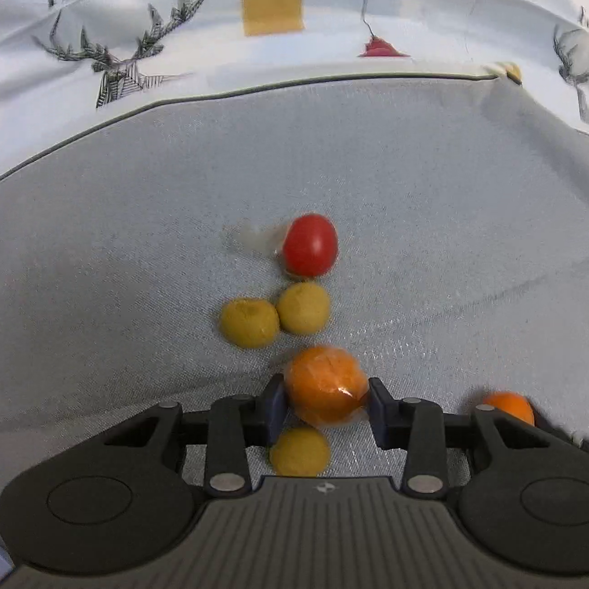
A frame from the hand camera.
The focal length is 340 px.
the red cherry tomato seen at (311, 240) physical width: 2.8 centimetres
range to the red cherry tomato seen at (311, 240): 16.5 centimetres
